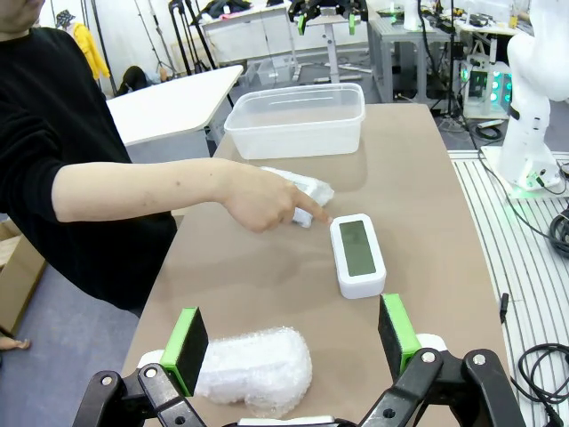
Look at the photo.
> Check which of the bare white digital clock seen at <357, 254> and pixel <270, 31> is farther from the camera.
pixel <270, 31>
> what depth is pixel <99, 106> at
55.3 cm
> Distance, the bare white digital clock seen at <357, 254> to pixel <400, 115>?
53.0 cm
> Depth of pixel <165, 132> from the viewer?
101.9 cm
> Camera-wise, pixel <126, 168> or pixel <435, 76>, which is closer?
pixel <126, 168>
